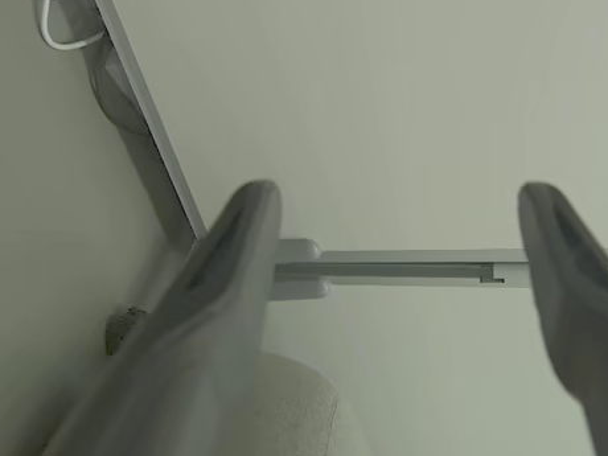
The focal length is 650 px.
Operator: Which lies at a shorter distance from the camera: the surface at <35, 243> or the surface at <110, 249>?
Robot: surface at <35, 243>
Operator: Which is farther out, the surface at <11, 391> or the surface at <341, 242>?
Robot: surface at <341, 242>
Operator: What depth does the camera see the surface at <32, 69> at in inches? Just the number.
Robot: 29.5
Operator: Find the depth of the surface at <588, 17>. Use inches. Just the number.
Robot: 24.0
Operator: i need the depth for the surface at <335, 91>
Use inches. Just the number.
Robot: 29.6
